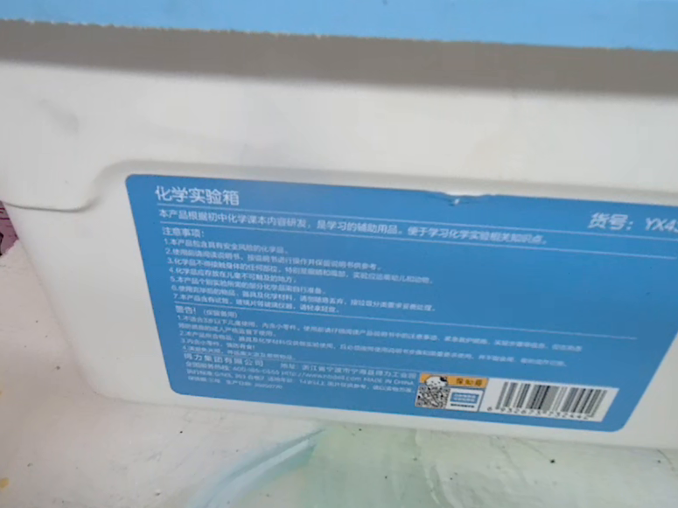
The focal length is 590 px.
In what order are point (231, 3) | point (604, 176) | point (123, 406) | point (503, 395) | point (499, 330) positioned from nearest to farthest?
point (231, 3)
point (604, 176)
point (499, 330)
point (503, 395)
point (123, 406)

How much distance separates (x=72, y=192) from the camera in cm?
16.8

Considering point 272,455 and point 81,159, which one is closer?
point 81,159

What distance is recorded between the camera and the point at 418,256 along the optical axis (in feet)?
0.59

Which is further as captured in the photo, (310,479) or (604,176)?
(310,479)

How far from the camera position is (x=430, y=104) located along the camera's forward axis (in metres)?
0.15

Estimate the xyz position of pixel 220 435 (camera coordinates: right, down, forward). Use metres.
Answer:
(-0.049, 0.071, 0.237)

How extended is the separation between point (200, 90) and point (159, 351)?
0.10 metres

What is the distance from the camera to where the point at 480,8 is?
124mm

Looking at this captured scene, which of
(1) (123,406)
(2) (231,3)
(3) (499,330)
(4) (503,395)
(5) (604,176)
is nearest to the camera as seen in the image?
(2) (231,3)

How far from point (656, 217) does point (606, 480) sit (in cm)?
11.6

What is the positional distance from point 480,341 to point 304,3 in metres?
0.12

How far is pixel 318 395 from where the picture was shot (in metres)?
0.22

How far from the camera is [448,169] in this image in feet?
0.53

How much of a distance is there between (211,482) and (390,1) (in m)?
0.17

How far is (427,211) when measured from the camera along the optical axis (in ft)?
0.56

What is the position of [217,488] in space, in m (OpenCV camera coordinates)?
(-0.048, 0.086, 0.221)

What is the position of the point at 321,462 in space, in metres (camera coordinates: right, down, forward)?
(-0.008, 0.079, 0.230)

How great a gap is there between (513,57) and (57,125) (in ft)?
0.38

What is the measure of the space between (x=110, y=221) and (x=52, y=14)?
0.06m

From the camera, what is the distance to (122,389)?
23.2 cm

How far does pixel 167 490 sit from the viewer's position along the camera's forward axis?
8.66 inches

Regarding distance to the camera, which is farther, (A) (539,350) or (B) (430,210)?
(A) (539,350)
